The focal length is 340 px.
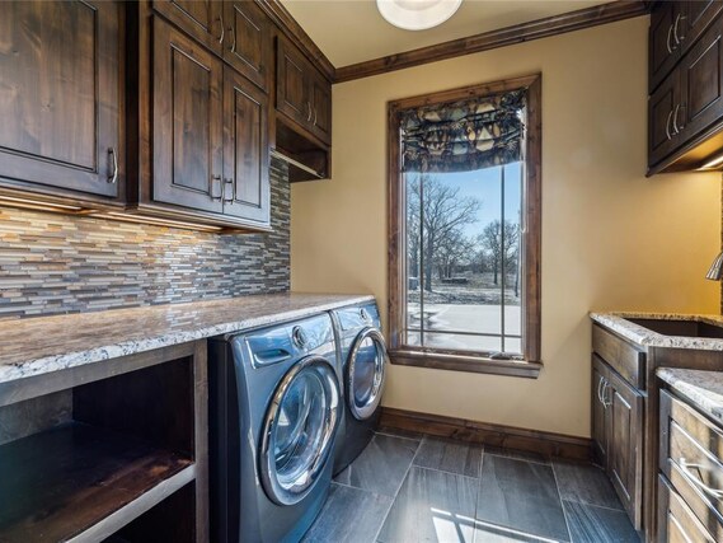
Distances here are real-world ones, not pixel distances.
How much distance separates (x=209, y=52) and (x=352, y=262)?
1.54m

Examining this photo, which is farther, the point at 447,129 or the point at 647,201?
the point at 447,129

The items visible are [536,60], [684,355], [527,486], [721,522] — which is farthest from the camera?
[536,60]

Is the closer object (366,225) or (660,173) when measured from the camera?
(660,173)

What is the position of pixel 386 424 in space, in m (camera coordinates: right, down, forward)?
(0.19, 1.12, 2.51)

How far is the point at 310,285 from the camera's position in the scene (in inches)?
110

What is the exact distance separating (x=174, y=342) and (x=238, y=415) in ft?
1.05

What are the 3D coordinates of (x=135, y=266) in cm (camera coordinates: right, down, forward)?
(-109, -2, 170)

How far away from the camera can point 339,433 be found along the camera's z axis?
1749 mm

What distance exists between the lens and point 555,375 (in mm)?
2116

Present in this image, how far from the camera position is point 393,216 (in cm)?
252

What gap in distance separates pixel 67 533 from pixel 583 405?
2411 mm

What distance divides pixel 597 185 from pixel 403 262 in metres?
1.31

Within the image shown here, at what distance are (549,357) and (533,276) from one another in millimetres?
526

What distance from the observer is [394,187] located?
2.52 m

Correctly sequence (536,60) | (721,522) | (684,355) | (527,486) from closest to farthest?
(721,522), (684,355), (527,486), (536,60)

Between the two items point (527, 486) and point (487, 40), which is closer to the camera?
point (527, 486)

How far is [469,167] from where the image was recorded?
2327 mm

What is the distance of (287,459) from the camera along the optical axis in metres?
1.44

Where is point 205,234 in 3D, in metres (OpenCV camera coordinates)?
(-0.93, -0.22, 2.10)

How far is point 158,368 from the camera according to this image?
118cm

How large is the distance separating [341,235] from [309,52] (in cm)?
127

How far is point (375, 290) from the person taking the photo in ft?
8.41
